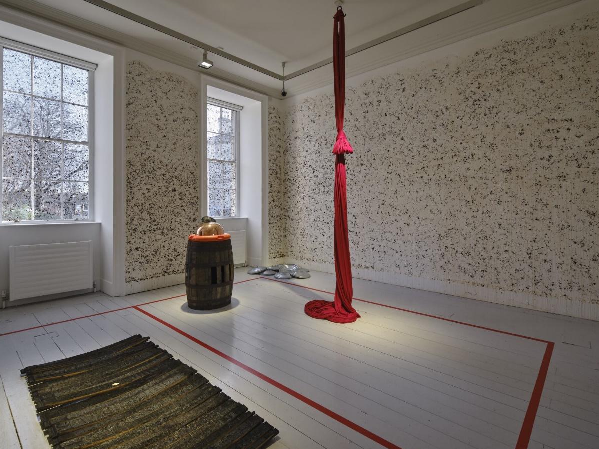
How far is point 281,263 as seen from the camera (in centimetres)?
571

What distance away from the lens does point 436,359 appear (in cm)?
225

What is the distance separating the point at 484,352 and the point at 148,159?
13.5 ft

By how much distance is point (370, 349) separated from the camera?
2.44 metres

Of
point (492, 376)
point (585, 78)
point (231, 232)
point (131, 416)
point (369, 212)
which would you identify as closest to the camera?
point (131, 416)

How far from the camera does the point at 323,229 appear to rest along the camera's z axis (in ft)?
17.3

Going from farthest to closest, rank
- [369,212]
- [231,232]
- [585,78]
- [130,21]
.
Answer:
[231,232] → [369,212] → [130,21] → [585,78]

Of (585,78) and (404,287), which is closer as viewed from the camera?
(585,78)

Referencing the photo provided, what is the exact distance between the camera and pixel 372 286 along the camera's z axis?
4319mm

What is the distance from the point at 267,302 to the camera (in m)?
3.67

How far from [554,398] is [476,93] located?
3.19m

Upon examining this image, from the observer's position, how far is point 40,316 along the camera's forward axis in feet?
10.5

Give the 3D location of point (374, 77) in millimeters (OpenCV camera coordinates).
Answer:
(1082, -2092, 4593)

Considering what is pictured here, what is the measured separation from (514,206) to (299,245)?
3268 mm

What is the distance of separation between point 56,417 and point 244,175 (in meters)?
4.54

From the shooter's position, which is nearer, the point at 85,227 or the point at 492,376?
the point at 492,376

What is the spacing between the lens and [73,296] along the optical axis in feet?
12.7

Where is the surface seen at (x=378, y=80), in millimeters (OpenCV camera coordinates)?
(1129, -2030, 4548)

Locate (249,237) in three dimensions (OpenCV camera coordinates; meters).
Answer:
(-0.88, 0.24, 5.81)

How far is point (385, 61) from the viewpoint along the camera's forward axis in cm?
442

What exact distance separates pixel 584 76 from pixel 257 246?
4.72 metres

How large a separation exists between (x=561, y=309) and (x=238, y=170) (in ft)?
16.3

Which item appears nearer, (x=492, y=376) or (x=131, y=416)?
(x=131, y=416)
